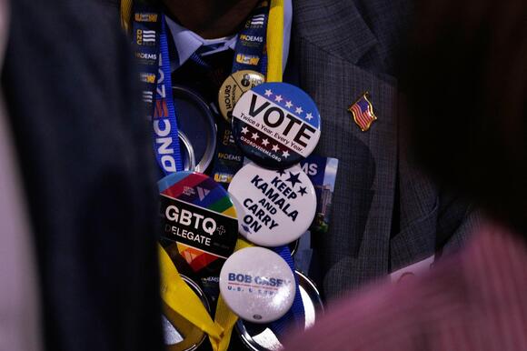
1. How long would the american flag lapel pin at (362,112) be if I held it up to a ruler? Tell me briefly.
I make the american flag lapel pin at (362,112) about 1.0 inches.
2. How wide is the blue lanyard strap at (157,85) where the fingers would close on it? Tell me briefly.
About 0.7 inches.
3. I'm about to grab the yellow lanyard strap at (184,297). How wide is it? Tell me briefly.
Best guess: 0.7 inches.
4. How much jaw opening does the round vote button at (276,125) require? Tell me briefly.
That'd be about 2.3 inches.
